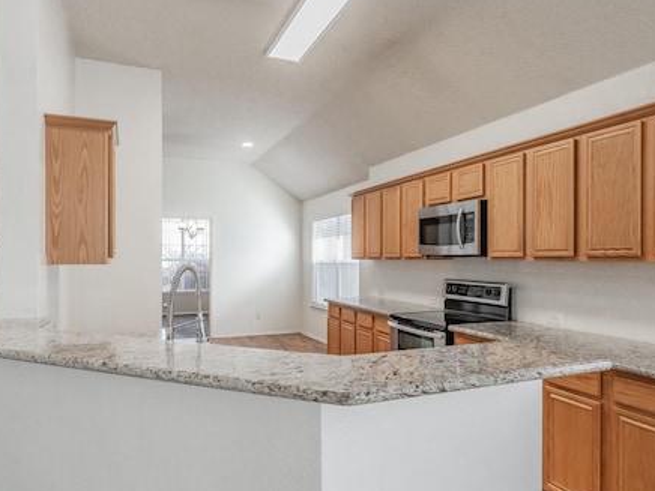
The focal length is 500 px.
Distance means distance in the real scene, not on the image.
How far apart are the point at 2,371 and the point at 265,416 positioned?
1.01m

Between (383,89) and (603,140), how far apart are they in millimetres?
2130

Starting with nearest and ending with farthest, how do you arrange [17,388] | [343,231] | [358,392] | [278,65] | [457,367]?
[358,392], [457,367], [17,388], [278,65], [343,231]

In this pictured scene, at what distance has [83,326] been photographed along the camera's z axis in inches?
158

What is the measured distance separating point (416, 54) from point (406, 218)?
61.7 inches

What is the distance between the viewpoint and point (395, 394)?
1.14 m

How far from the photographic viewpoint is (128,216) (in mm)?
4186

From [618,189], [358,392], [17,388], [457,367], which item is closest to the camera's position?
[358,392]

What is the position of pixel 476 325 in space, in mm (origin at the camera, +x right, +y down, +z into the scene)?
(1042, 555, 3406)

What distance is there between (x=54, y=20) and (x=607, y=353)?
3520mm

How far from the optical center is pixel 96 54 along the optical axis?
4020 millimetres

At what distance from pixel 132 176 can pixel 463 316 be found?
293 cm

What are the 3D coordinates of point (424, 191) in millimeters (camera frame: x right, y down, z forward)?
(875, -482, 4446)

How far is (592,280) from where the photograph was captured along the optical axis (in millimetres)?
3050

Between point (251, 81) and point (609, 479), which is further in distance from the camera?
point (251, 81)

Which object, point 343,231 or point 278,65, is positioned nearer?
point 278,65

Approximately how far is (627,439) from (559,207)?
4.43 feet

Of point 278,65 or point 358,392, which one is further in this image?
point 278,65

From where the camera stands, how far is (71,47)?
3.78 metres

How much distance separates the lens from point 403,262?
214 inches

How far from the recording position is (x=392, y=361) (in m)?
1.41

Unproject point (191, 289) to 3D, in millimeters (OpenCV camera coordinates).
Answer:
(-3183, 1036, 11919)

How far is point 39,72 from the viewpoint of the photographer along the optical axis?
2472 mm
